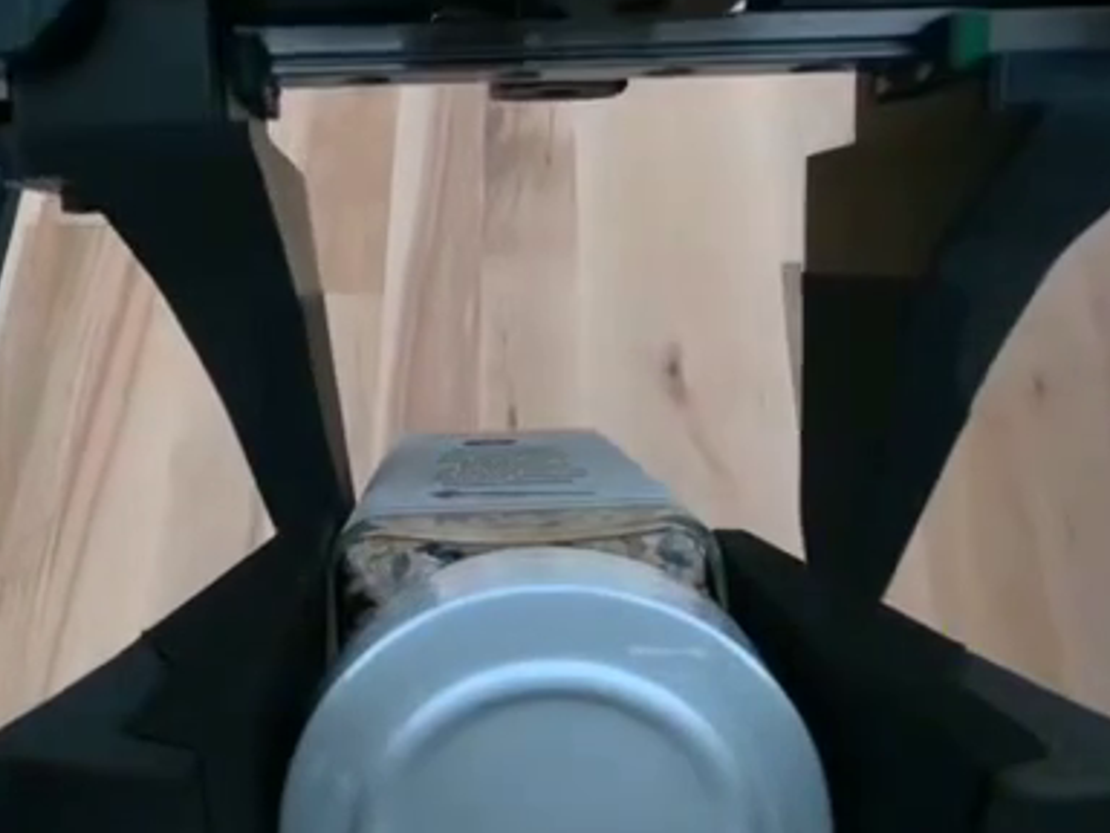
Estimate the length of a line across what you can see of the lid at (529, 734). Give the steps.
True size ≈ 4.0 cm
Endpoints: (304, 734), (807, 734)
Size in pixels = 807 - 304 = 503 px
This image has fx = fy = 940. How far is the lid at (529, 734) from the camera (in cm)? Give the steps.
Depth = focal length * true size / size in pixels = 940 * 4.0 / 503 = 7.5 cm
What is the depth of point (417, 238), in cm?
44.0
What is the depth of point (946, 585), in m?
0.364
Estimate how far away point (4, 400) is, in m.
0.419
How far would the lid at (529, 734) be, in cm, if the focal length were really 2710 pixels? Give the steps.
Depth = focal length * true size / size in pixels = 2710 * 4.0 / 503 = 21.6 cm
